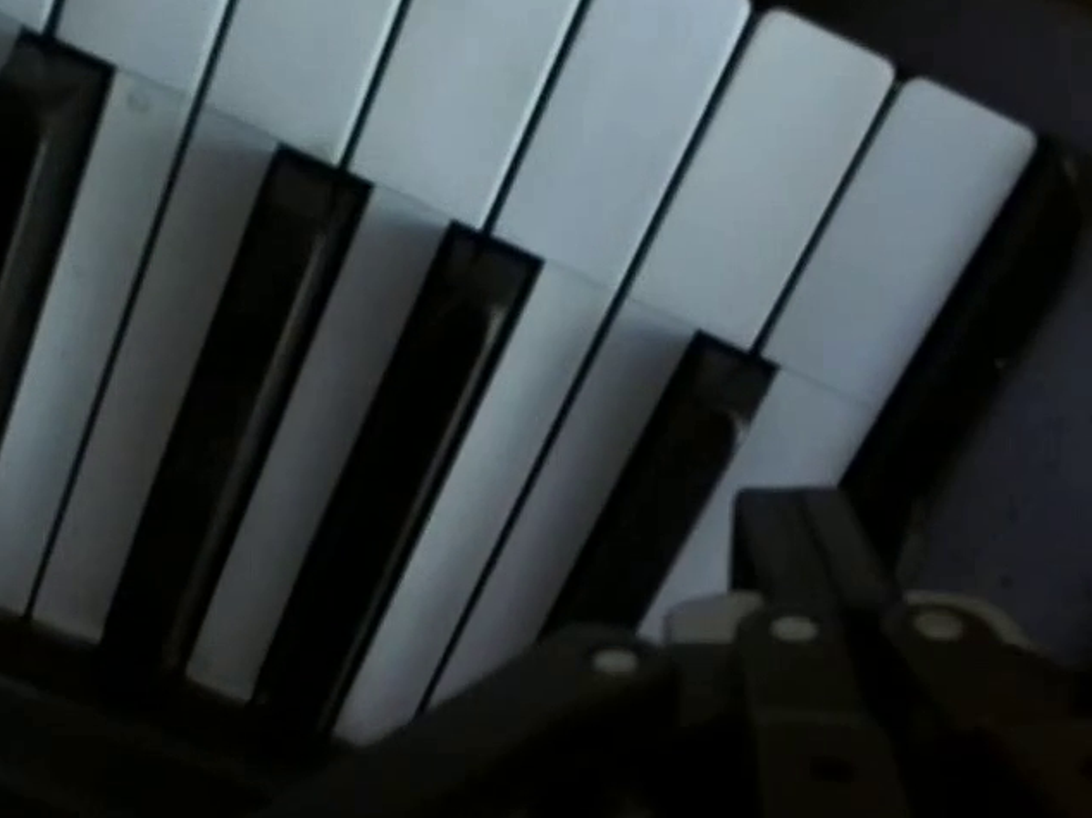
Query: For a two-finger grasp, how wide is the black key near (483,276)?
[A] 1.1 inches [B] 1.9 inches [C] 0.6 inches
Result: [C] 0.6 inches
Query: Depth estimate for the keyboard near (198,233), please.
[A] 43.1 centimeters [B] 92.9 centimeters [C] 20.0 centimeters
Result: [C] 20.0 centimeters
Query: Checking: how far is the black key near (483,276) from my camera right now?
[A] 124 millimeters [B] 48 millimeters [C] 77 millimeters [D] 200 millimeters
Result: [D] 200 millimeters
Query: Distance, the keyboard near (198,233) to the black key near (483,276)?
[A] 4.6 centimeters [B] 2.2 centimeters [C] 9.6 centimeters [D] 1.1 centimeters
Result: [A] 4.6 centimeters
